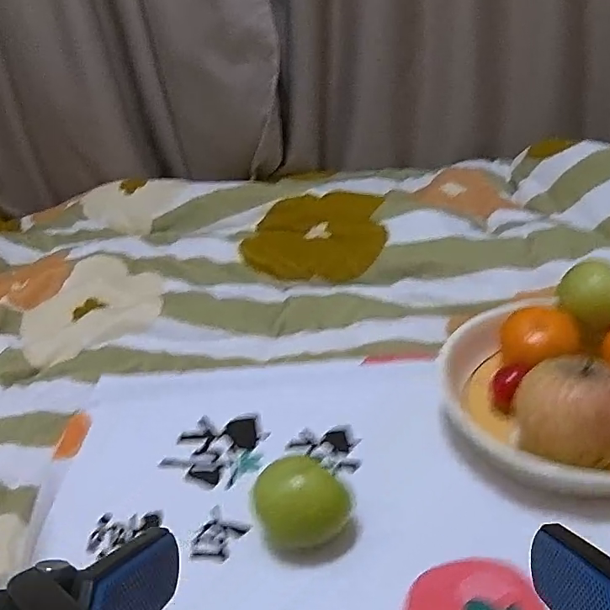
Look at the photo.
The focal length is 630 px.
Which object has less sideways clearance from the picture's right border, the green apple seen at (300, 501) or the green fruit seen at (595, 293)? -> the green fruit
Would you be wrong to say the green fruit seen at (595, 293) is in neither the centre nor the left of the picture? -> no
